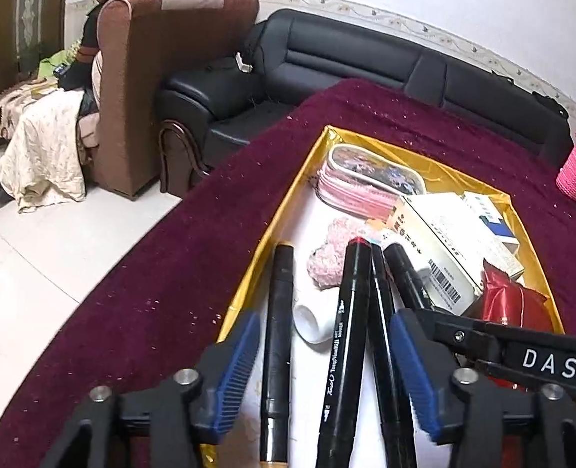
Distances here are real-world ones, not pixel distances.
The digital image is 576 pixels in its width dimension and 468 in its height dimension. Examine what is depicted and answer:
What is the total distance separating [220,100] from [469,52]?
4.330 feet

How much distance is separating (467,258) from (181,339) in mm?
187

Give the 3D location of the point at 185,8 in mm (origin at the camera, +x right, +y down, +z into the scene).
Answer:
(-448, -904, 954)

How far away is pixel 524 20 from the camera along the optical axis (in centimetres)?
97.7

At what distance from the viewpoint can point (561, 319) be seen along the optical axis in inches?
8.23

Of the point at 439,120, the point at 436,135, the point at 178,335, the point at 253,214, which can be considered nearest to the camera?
the point at 178,335

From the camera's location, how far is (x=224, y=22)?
1.24m

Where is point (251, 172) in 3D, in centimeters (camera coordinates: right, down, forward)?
(-3.4, -5.7, 28.3)

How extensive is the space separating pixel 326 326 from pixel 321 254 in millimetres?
58

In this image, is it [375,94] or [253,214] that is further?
[375,94]

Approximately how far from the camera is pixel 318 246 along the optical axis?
0.752ft

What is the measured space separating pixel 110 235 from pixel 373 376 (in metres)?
1.31

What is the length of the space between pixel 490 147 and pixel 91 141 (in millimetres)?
1489

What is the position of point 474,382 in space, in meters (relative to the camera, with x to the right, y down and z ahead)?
(0.049, 0.040, 0.064)

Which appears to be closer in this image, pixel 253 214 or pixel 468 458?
pixel 468 458

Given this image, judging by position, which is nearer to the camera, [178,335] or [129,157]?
[178,335]

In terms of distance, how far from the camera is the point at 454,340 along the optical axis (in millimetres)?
116

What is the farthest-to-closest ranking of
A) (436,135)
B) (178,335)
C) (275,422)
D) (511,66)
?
(511,66)
(436,135)
(178,335)
(275,422)

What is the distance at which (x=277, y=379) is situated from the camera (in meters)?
0.14

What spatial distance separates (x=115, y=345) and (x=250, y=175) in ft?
0.61

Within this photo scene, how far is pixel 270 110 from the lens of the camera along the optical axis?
1327mm

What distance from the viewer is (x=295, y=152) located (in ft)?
1.06

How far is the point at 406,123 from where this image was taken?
483mm
